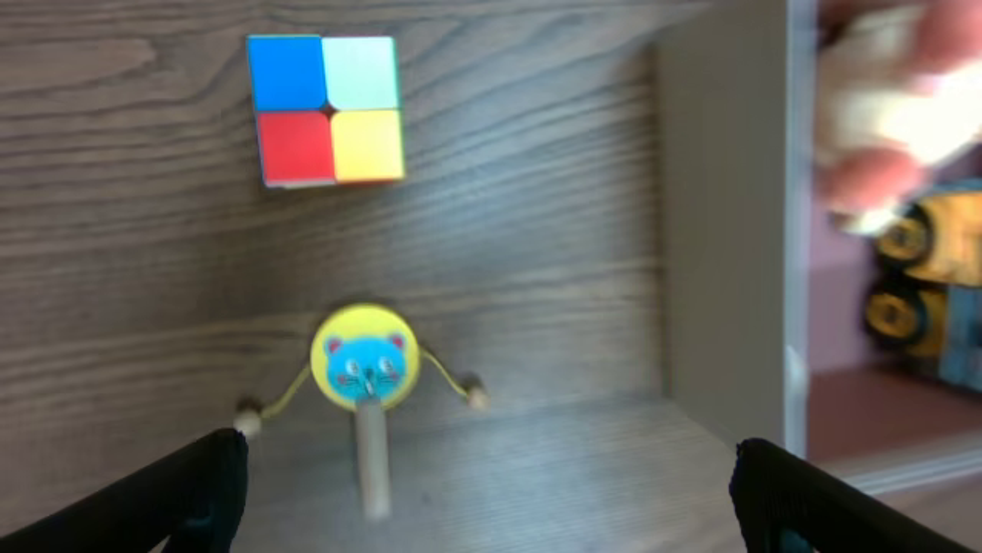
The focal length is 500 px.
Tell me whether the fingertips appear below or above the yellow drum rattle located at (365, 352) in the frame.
The fingertips appear below the yellow drum rattle located at (365, 352) in the frame.
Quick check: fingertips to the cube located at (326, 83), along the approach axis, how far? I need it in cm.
The along-axis distance from the fingertips to the cube located at (326, 83) works out to 11.3 centimeters.
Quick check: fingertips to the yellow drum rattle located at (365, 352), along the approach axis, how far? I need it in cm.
The along-axis distance from the fingertips to the yellow drum rattle located at (365, 352) works out to 12.2 centimeters.
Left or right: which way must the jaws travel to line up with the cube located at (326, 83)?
The lateral correction needed for the cube located at (326, 83) is to the left.
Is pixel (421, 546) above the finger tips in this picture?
No.
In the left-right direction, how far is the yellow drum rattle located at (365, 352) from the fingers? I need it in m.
The lateral move that lines the hand up with the yellow drum rattle located at (365, 352) is 0.058 meters left.
